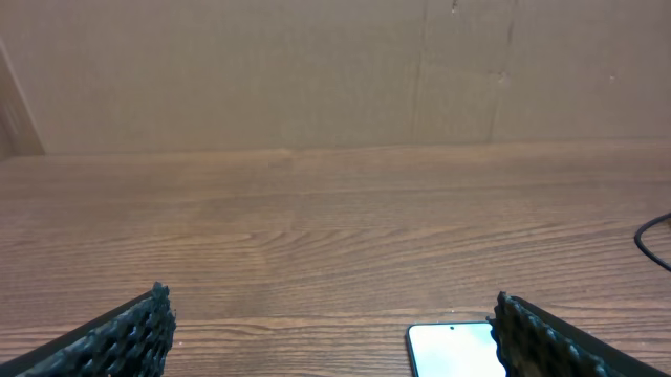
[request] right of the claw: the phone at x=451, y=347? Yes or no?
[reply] Yes.
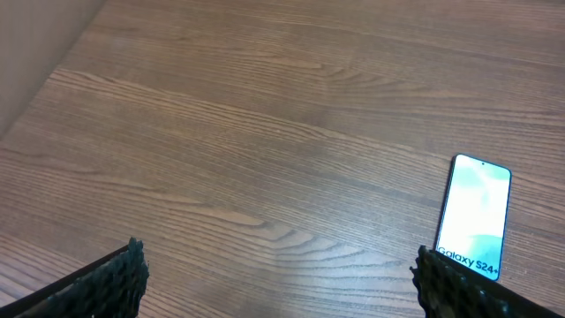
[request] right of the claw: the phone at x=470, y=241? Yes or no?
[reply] Yes.
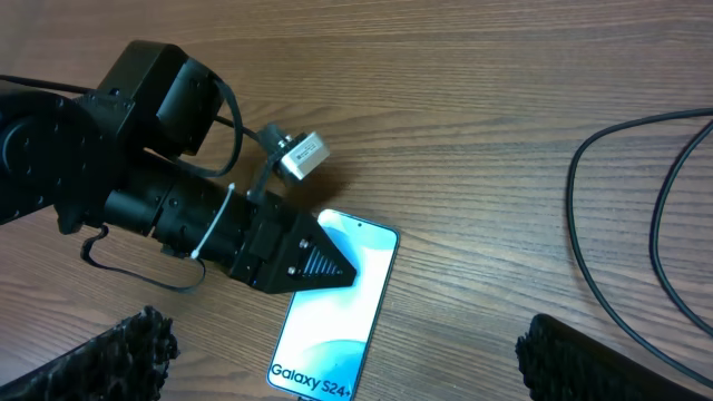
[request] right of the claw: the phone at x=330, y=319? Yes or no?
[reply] No.
